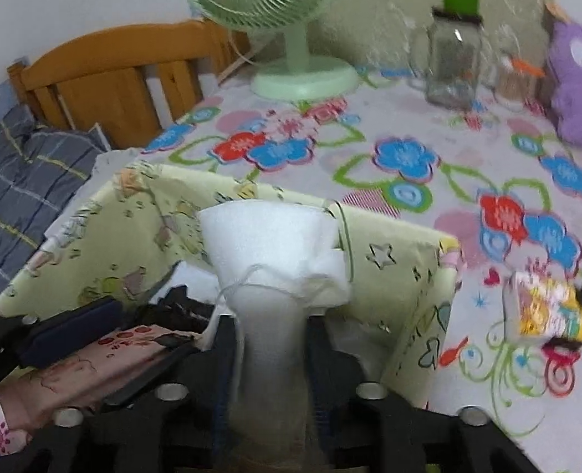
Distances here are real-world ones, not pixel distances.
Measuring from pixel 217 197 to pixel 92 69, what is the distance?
83.9 centimetres

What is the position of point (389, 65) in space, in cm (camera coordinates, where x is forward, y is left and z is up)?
(54.0, -18.0, 30.5)

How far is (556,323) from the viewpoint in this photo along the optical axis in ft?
0.560

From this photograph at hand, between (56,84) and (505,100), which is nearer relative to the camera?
(505,100)

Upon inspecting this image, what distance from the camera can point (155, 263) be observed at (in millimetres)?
232

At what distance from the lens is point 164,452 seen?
0.058 m

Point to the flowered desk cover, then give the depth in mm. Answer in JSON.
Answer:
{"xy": [465, 127], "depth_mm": 387}

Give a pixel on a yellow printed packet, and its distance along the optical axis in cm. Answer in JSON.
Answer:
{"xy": [549, 310], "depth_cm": 17.9}

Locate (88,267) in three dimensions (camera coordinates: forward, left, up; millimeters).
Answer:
(180, 121, -19)

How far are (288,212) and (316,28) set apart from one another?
55.8 cm

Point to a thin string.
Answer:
(263, 286)

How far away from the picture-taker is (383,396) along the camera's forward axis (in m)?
0.076

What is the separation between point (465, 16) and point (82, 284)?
1.613 ft

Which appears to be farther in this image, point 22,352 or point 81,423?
point 22,352

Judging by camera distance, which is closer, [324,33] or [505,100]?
[505,100]

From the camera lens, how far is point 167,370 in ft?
0.308

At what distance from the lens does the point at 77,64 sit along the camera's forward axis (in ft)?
2.360

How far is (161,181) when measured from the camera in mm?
198

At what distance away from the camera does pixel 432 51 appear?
1.261ft

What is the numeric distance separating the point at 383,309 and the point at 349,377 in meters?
0.093
